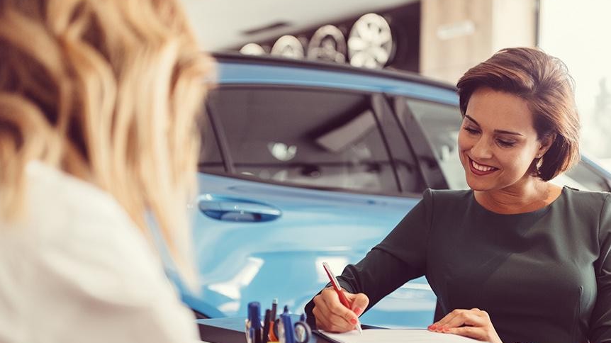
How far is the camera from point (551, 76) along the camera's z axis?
5.63 ft

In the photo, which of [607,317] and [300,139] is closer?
[607,317]

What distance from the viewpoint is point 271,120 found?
105 inches

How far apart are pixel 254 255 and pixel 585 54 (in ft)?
16.8

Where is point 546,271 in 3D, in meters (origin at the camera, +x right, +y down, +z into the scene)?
(0.47, 0.20, 1.62)

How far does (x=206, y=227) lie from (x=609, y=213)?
1.13 m

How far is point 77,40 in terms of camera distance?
0.70 meters

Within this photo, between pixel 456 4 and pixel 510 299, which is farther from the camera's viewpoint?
pixel 456 4

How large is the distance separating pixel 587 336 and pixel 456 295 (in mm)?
266

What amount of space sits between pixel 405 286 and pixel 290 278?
410 millimetres

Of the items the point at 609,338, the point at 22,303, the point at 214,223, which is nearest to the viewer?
the point at 22,303

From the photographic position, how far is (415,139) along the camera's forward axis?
9.63ft

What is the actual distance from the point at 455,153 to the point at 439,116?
15 cm

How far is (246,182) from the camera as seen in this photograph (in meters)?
2.47

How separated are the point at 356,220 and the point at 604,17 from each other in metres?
4.85

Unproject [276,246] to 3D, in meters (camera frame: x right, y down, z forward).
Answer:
(-0.09, 0.22, 2.46)

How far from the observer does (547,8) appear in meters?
7.23

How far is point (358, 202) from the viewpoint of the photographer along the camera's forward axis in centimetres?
269

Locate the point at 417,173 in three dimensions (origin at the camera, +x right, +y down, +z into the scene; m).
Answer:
(0.39, 0.01, 2.90)

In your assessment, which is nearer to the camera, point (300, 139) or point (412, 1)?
point (300, 139)

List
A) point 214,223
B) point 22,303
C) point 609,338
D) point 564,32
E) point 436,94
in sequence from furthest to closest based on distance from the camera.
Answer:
point 564,32
point 436,94
point 214,223
point 609,338
point 22,303

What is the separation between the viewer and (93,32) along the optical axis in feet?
2.37

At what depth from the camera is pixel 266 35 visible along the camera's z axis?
9985mm
